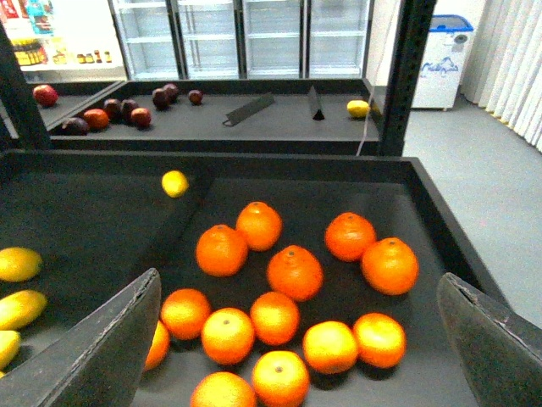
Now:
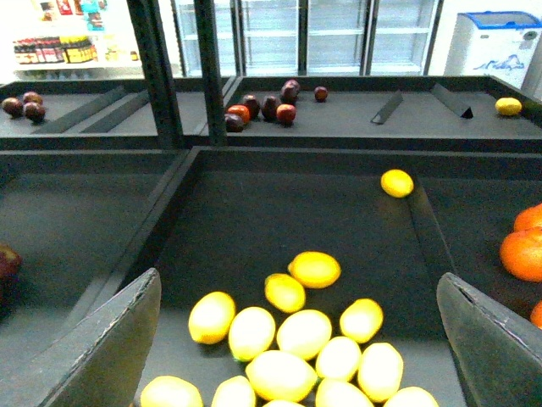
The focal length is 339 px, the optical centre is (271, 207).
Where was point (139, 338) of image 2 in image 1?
on the gripper
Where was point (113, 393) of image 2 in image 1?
on the gripper
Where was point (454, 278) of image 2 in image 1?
on the gripper
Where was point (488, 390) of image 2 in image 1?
on the gripper
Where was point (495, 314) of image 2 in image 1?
on the gripper
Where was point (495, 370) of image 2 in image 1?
on the gripper
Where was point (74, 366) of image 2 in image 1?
on the gripper
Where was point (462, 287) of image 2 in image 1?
on the gripper
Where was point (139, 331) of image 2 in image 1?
on the gripper
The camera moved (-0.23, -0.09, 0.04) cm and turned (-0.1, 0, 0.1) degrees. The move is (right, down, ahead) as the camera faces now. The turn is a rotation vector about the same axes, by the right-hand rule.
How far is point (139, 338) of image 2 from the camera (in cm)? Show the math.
Same point in image 1: it moves with the camera, so can't triangulate
Estimated depth ≈ 8.5 cm
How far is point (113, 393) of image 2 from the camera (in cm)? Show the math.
Same point in image 1: it moves with the camera, so can't triangulate
Estimated depth ≈ 7.6 cm
